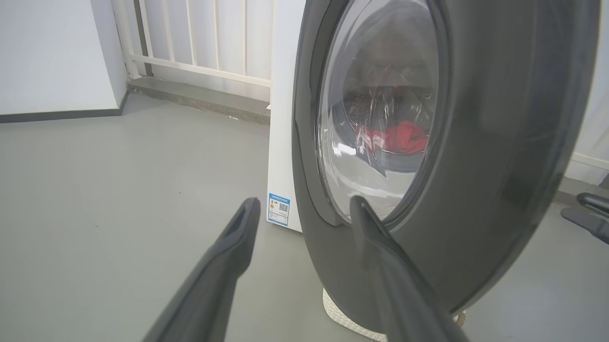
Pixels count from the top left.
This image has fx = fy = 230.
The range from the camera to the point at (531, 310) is 60 centimeters.
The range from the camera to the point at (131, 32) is 134 centimeters.
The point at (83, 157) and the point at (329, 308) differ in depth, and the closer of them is the point at (329, 308).
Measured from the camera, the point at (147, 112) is 142 centimeters away.
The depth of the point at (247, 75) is 131 centimeters.
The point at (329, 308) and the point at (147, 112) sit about 152 centimeters from each other.
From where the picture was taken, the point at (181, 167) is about 99 centimeters away.
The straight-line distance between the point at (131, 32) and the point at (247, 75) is 77 centimeters.
